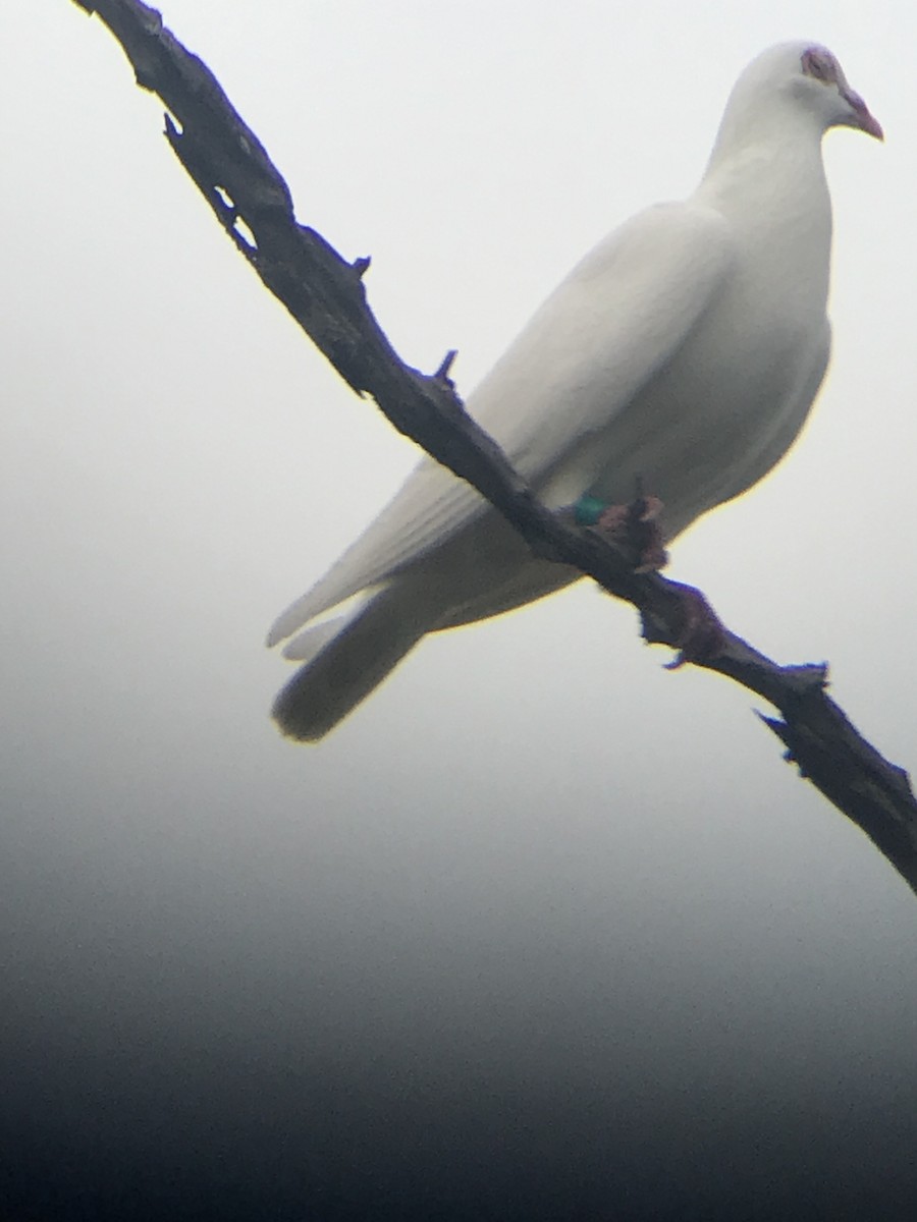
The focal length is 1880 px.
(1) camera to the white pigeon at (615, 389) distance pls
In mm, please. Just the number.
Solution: 665
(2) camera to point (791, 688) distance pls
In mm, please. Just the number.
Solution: 652
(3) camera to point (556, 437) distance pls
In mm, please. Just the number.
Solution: 668
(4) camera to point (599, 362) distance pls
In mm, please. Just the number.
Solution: 669
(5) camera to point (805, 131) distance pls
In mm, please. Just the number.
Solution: 727
